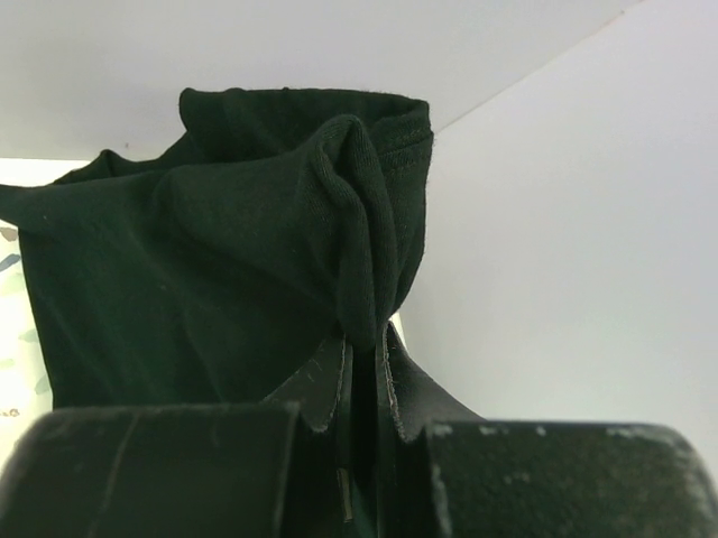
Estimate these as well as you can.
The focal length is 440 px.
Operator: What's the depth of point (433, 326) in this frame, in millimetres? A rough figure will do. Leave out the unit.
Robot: 480
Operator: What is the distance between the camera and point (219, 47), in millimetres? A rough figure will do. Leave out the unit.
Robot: 240
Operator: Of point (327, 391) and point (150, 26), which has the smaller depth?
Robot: point (327, 391)
